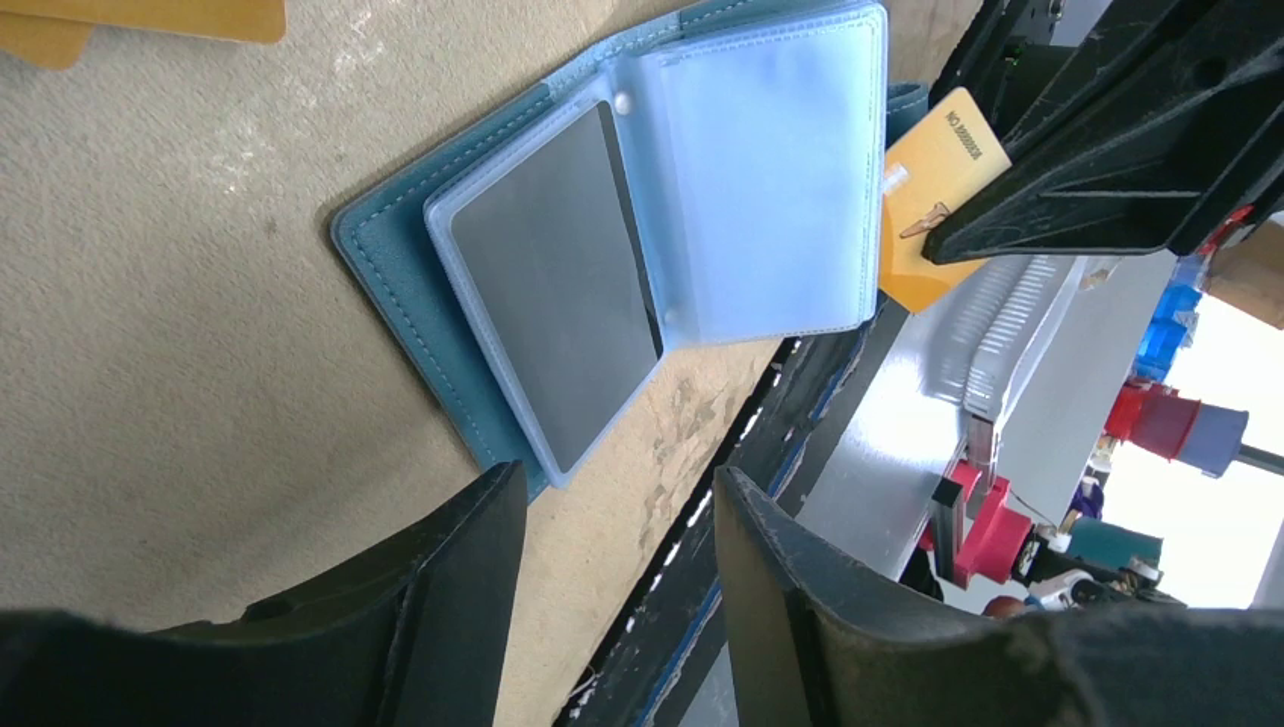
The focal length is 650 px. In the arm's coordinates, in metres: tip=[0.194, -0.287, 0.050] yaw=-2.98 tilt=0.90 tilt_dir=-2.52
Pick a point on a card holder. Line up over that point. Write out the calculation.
Card holder: pixel (662, 227)
Where the gripper would land: (532, 428)
Offset right in the picture ≈ 0.050 m
Offset up in the picture ≈ 0.041 m
Picture right, in the arm's axes = (cos(yaw), sin(yaw)) = (cos(-2.98), sin(-2.98)) = (-0.987, -0.161)
Picture up, in the arm's axes = (-sin(yaw), cos(yaw)) = (0.161, -0.987)
Move = offset right × picture right + offset up × picture up = 0.050 × (-0.987, -0.161) + 0.041 × (0.161, -0.987) = (-0.043, -0.049) m
Goal = tip + move = (0.194, -0.287) + (-0.043, -0.049) = (0.151, -0.336) m
Distance to move = √((-0.043)² + (-0.049)²) = 0.065 m
Lined up already (within 0.02 m)? 0.065 ≥ 0.02, so no
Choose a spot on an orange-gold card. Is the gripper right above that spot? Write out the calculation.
Orange-gold card: pixel (947, 159)
Where the gripper would land: (532, 428)
Offset right in the picture ≈ 0.119 m
Offset up in the picture ≈ 0.058 m
Picture right, in the arm's axes = (cos(yaw), sin(yaw)) = (cos(-2.98), sin(-2.98)) = (-0.987, -0.161)
Picture up, in the arm's axes = (-sin(yaw), cos(yaw)) = (0.161, -0.987)
Move = offset right × picture right + offset up × picture up = 0.119 × (-0.987, -0.161) + 0.058 × (0.161, -0.987) = (-0.108, -0.076) m
Goal = tip + move = (0.194, -0.287) + (-0.108, -0.076) = (0.086, -0.363) m
Distance to move = √((-0.108)² + (-0.076)²) = 0.132 m
Lined up (within 0.02 m)? 0.132 ≥ 0.02, so no
